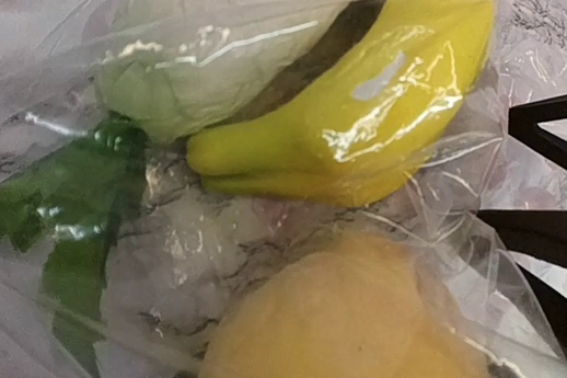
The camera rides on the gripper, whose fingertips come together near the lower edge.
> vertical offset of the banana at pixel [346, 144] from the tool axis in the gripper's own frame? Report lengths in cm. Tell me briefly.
It's 6.0cm up in the gripper's frame.
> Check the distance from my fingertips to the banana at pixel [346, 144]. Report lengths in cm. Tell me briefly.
That's about 6.2cm.
